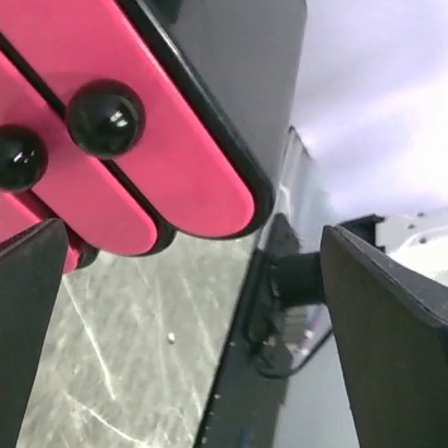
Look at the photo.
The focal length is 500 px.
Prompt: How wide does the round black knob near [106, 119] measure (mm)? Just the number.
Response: 29

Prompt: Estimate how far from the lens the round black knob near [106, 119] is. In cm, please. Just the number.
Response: 18.3

